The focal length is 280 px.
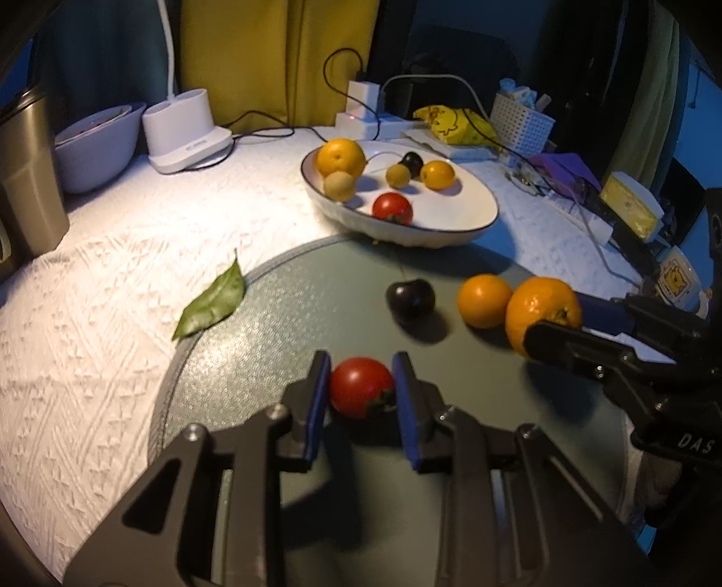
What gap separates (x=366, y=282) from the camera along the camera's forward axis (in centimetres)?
17.4

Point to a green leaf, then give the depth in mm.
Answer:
[212, 305], 143 mm

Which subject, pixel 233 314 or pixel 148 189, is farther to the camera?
pixel 148 189

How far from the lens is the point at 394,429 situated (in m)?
0.119

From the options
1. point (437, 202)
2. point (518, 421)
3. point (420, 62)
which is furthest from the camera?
point (420, 62)

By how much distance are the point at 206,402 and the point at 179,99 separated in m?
0.355

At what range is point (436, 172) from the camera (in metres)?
0.249

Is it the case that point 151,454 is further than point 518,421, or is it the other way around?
point 518,421

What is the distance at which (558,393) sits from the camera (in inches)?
5.53

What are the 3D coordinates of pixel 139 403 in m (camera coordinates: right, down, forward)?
(-0.113, 0.056, 0.099)

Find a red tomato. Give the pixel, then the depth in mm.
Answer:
[361, 386], 102 mm

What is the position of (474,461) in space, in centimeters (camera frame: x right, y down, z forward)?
(2.9, 4.3, 5.7)

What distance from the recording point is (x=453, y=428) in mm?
71

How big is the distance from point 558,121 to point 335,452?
1144 mm

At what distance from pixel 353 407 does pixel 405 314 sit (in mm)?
60

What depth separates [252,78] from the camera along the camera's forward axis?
0.269 meters

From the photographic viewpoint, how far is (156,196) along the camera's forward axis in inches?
8.12

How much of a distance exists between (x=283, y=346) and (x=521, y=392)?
0.140 m

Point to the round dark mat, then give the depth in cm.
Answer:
[280,316], 14.8 cm

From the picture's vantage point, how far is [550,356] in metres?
0.098
